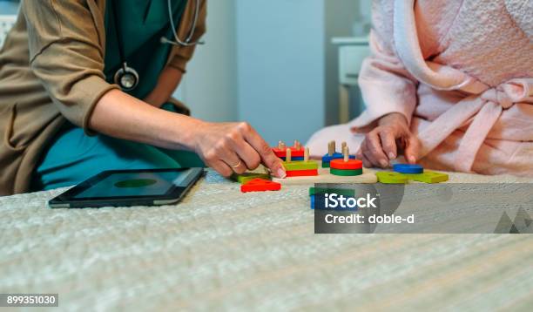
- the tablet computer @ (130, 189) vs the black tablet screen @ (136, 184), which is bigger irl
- The tablet computer.
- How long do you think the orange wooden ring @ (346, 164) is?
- Approximately 5cm.
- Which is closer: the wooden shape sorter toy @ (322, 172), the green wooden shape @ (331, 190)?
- The green wooden shape.
